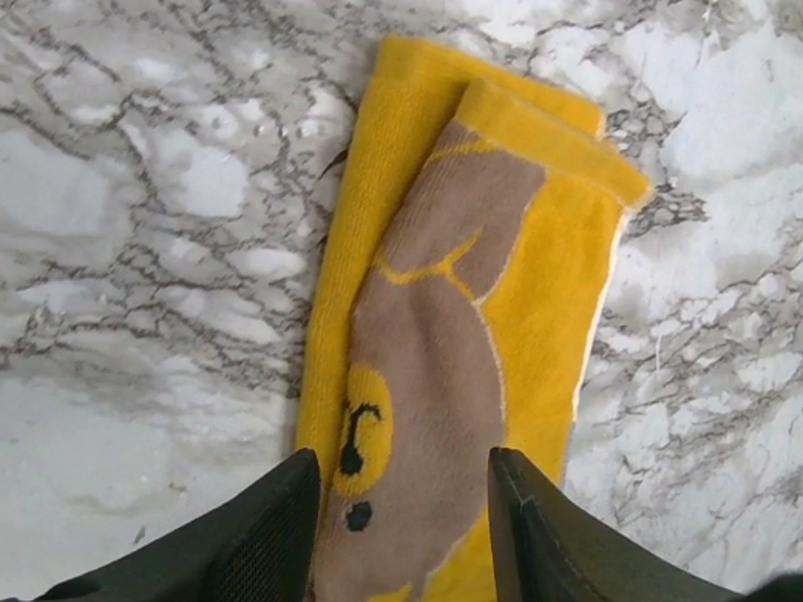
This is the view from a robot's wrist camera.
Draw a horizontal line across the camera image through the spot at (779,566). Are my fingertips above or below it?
Above.
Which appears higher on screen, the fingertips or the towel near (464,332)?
The towel near (464,332).
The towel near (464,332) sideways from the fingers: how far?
Right 19mm.
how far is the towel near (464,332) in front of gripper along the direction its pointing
91mm.
